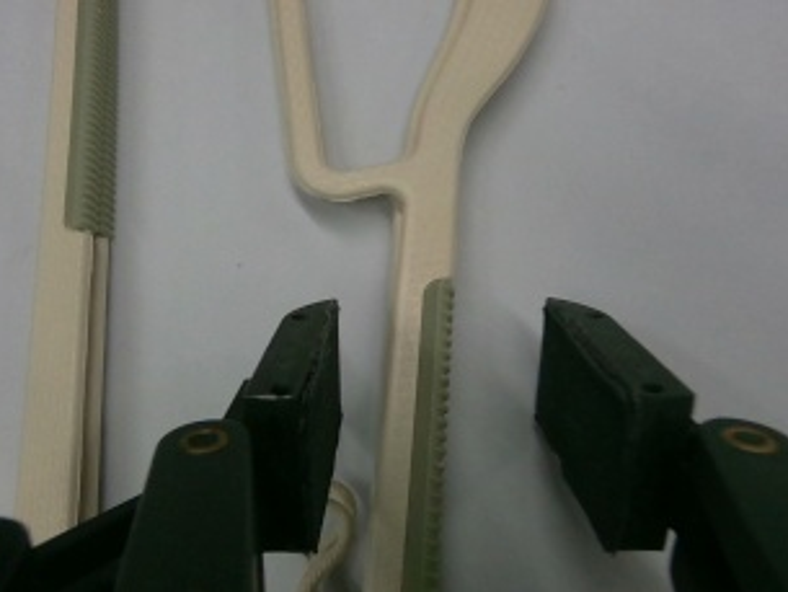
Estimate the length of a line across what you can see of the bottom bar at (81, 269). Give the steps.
True size ≈ 1.7 cm
Opposite edges: (36, 267), (108, 271)
Size in pixels = √((108 − 36)² + (271 − 267)²) = 72 px
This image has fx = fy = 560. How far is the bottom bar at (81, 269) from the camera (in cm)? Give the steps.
Depth = focal length × true size / size in pixels = 560 × 1.7 / 72 = 13.2 cm
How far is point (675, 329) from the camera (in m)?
0.115
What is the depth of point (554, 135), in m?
0.132
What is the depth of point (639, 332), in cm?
11.5
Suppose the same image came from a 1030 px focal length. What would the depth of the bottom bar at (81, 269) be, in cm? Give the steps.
Depth = focal length × true size / size in pixels = 1030 × 1.7 / 72 = 24.3 cm
